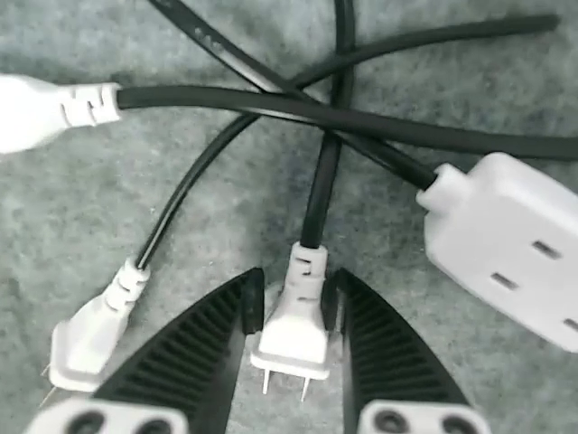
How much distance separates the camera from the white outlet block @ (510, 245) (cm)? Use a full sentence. From the lens, the white outlet block @ (510, 245) is about 9.2 centimetres away.
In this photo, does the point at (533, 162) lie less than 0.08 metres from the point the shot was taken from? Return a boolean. false
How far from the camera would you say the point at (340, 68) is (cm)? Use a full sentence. The estimated depth of the point at (340, 68) from the camera is 10.0 centimetres.
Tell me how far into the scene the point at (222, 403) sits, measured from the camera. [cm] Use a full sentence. The distance between the lens and the point at (222, 403) is 9.2 centimetres.
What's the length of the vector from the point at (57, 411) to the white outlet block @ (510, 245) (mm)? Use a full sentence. The 3D distance between the point at (57, 411) and the white outlet block @ (510, 245) comes to 97 millimetres.
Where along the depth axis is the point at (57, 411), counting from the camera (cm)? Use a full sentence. The camera sees the point at (57, 411) at a depth of 7.1 centimetres.
